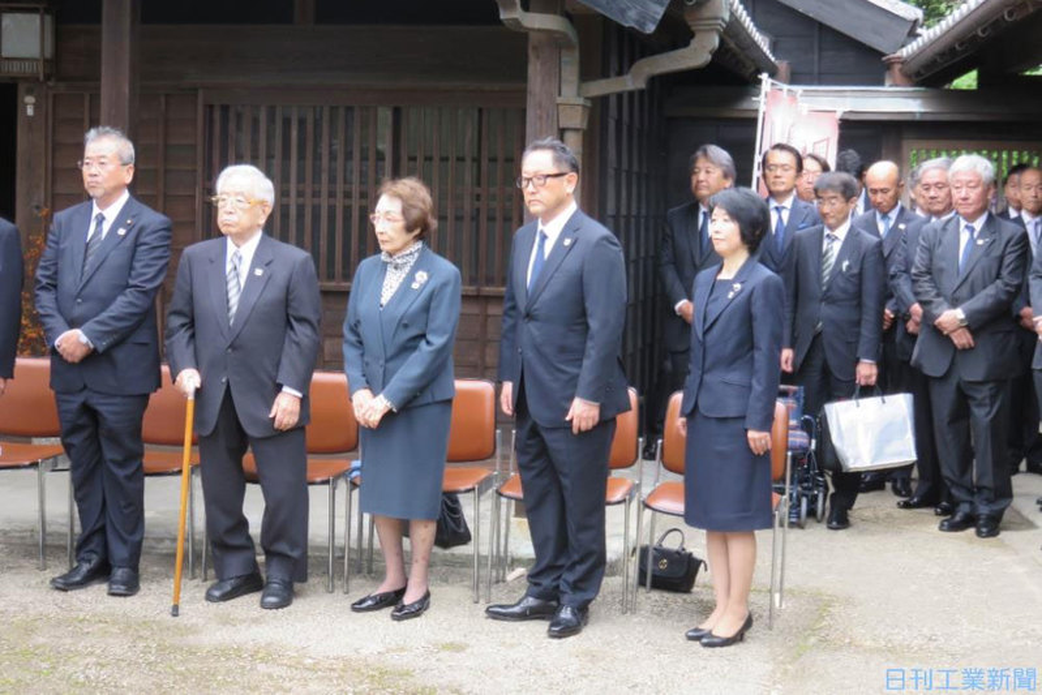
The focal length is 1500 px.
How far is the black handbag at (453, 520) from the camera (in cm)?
716.4
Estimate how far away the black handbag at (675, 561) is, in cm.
671.9
